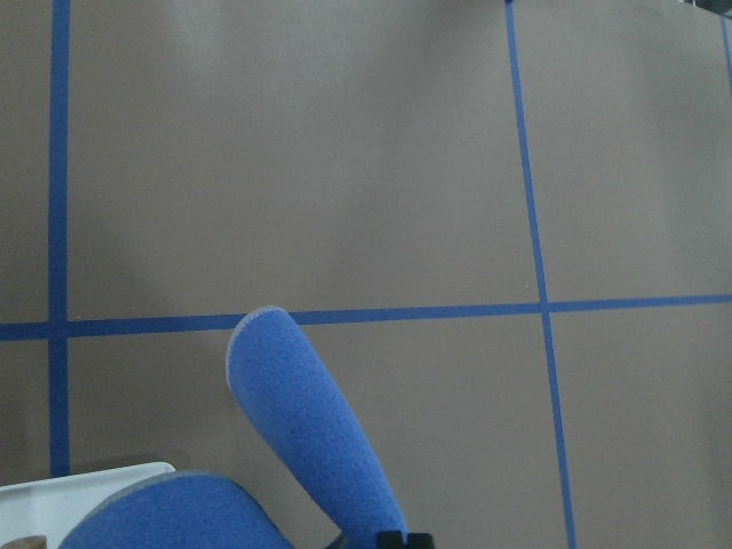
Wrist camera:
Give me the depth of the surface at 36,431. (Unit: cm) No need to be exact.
Approximately 31 cm.
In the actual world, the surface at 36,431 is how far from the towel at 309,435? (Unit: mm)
That's roughly 201 mm.
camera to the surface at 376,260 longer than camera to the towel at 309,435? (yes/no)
yes
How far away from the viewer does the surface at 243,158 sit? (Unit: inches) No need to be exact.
15 in.
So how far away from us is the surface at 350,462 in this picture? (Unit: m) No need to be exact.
About 0.20 m.
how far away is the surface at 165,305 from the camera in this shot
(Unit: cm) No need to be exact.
Around 35 cm.
